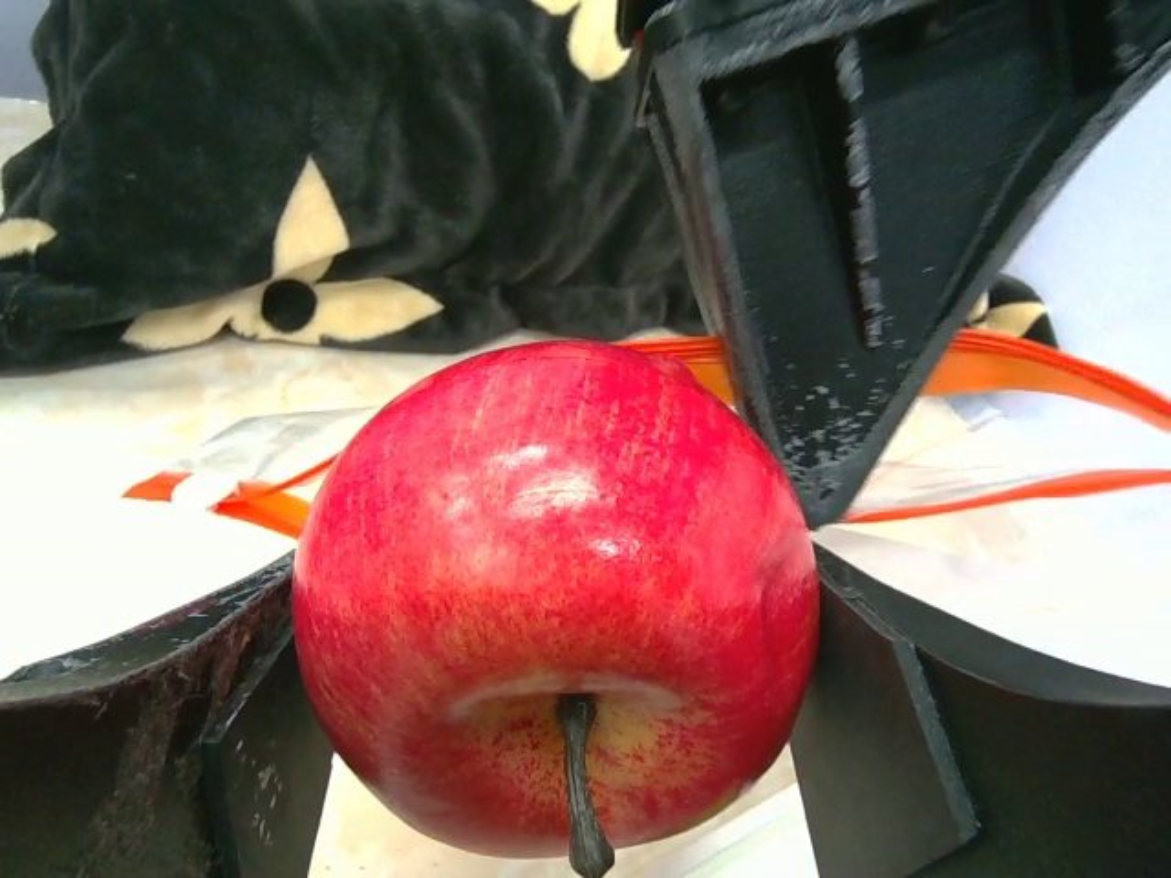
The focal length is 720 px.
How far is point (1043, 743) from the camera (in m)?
0.061
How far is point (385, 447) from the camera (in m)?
0.092
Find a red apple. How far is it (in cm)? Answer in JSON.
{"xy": [555, 531], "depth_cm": 8.1}
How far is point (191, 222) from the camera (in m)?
0.336
